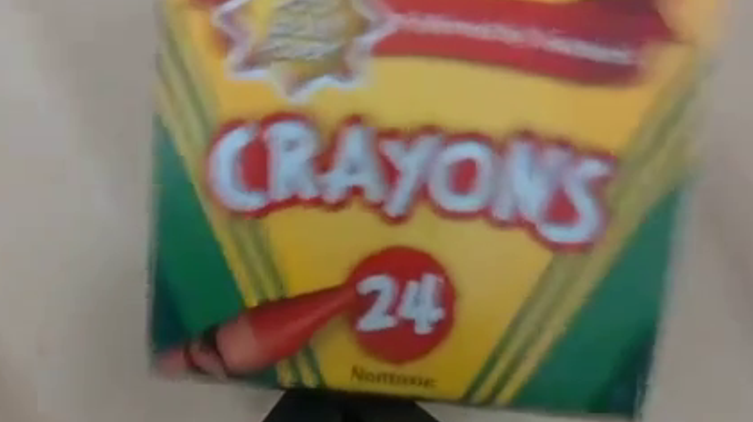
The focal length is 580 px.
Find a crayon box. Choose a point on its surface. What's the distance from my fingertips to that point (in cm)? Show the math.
Where the fingertips would meet: at (348, 378), depth: about 10.9 cm
Crayon box: at (412, 181), depth: about 7.1 cm
Ahead = object depth - fingertip depth = 7.1 - 10.9 = -3.8 cm
Right of the fingertips: about 0.4 cm
Down from the fingertips: about -3.1 cm
Total distance = sqrt(ahead^2 + right^2 + down^2) = sqrt((-3.8)^2 + 0.4^2 + (-3.1)^2) = 4.9 cm
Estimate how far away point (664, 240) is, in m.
0.070
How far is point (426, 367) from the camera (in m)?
0.074
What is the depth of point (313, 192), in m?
0.072
